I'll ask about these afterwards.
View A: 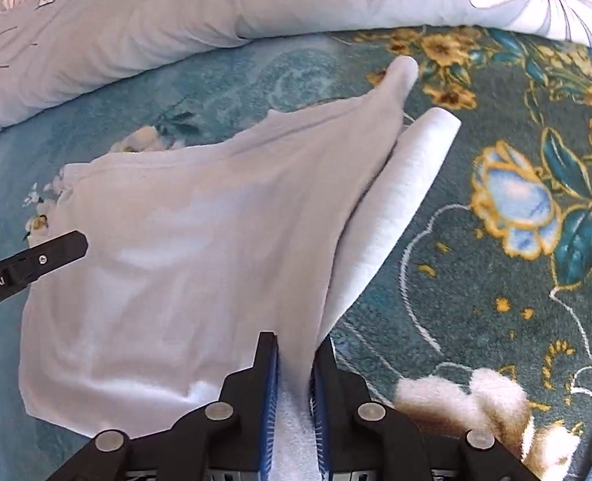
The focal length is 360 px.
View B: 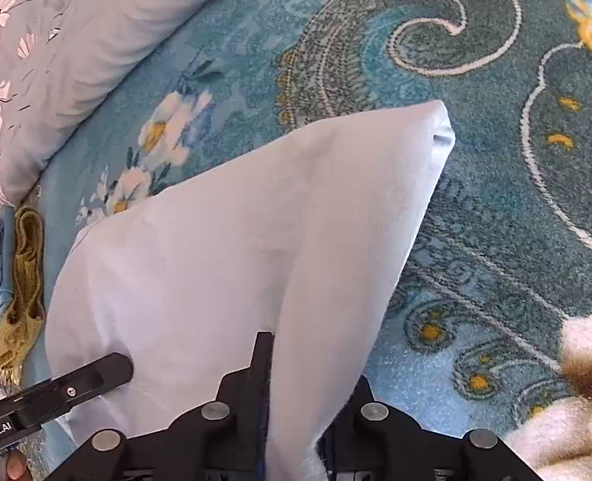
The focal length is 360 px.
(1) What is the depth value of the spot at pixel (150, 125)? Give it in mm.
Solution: The z-distance from the camera to the spot at pixel (150, 125) is 283 mm.
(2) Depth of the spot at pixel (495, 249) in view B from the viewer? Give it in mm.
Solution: The depth at the spot at pixel (495, 249) in view B is 121 mm.
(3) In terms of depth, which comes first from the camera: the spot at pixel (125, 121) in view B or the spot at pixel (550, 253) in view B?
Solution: Looking at the spot at pixel (125, 121) in view B and the spot at pixel (550, 253) in view B, the camera sits closer to the spot at pixel (550, 253) in view B.
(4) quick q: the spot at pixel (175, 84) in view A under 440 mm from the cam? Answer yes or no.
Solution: Yes.
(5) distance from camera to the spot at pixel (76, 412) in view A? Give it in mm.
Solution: The distance between the lens and the spot at pixel (76, 412) in view A is 215 mm.
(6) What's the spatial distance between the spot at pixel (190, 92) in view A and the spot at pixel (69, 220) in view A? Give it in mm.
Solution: In the real scene, the spot at pixel (190, 92) in view A and the spot at pixel (69, 220) in view A are separated by 166 mm, point to point.
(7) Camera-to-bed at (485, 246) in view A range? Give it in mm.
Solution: The bed at (485, 246) in view A lies at roughly 211 mm from the camera.
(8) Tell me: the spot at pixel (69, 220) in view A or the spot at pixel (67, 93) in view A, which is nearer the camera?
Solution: Checking the spot at pixel (69, 220) in view A against the spot at pixel (67, 93) in view A, the one with less depth is the spot at pixel (69, 220) in view A.
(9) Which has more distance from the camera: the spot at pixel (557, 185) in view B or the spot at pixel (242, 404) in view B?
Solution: Checking the spot at pixel (242, 404) in view B against the spot at pixel (557, 185) in view B, the farther from the camera turns out to be the spot at pixel (557, 185) in view B.
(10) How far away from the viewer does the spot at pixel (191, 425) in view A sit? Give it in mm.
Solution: The z-distance from the camera to the spot at pixel (191, 425) in view A is 73 mm.
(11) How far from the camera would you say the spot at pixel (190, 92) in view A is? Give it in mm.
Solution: Seen from the camera, the spot at pixel (190, 92) in view A lies at a depth of 316 mm.
